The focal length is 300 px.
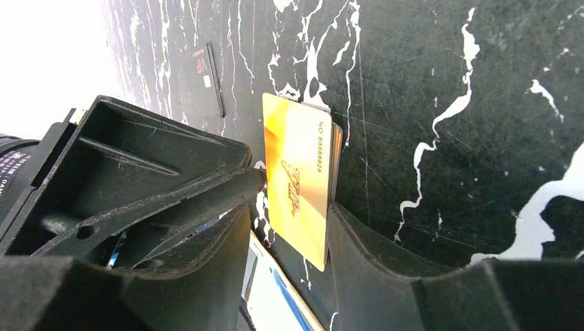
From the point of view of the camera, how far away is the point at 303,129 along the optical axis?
0.144 metres

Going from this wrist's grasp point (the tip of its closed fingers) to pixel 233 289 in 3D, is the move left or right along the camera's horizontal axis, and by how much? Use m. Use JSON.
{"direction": "left", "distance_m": 0.019}

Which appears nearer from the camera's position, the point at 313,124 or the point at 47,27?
the point at 313,124

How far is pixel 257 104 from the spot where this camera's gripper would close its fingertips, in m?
0.070

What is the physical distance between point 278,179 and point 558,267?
0.150 m

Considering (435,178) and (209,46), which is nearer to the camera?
(435,178)

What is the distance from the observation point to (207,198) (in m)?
0.185

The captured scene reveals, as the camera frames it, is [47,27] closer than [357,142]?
No

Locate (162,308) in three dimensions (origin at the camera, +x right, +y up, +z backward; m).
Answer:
(-0.023, -0.025, -0.053)

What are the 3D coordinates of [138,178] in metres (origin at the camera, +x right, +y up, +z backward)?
(-0.076, -0.005, -0.146)

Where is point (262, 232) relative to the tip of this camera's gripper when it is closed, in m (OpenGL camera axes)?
(-0.021, -0.030, -0.083)

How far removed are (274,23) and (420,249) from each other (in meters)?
0.124

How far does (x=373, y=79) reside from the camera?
0.111 metres

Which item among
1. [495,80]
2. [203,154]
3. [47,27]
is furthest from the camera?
[47,27]

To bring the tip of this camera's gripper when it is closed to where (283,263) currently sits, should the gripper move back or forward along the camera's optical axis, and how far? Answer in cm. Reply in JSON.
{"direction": "forward", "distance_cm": 6.7}

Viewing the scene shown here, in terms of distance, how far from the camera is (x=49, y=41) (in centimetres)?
54.3

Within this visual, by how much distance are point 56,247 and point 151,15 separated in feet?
0.870

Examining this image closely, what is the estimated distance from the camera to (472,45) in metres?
0.082

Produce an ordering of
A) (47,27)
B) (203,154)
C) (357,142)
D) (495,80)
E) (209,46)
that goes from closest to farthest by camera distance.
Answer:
1. (495,80)
2. (357,142)
3. (203,154)
4. (209,46)
5. (47,27)

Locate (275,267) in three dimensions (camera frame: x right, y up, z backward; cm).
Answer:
(-1.3, -7.3, -22.1)

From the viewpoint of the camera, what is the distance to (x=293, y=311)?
0.685 ft

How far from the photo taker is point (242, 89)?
0.635ft

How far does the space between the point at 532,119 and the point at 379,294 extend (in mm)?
60

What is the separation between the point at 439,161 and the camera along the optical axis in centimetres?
9.9

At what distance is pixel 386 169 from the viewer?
11.8cm

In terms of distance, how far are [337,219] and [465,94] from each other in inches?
2.51

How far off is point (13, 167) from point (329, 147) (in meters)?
0.165
